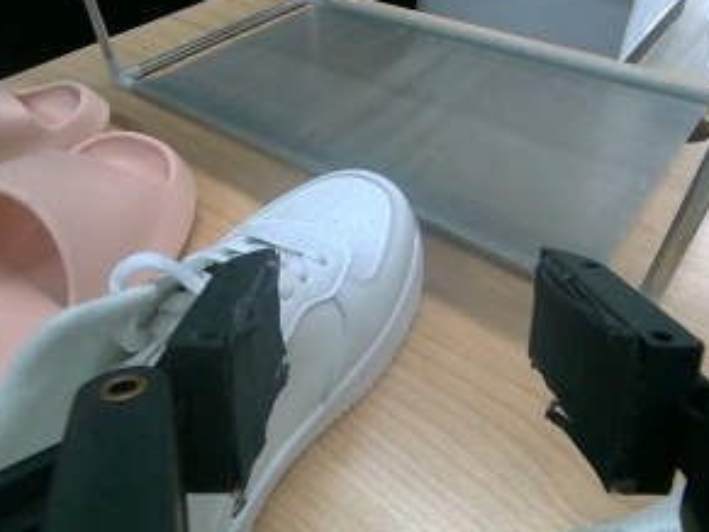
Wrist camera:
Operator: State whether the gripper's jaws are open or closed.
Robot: Open
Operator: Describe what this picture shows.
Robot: A black two-jawed gripper is positioned over a white lace-up sneaker, with pink slip-on shoes to the left and a grey rack with metal bars behind.
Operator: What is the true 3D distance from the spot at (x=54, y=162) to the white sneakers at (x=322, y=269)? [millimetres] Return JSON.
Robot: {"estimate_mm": 174}
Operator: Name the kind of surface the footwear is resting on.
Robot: The footwear is on a light brown surface with a wood-grain look.
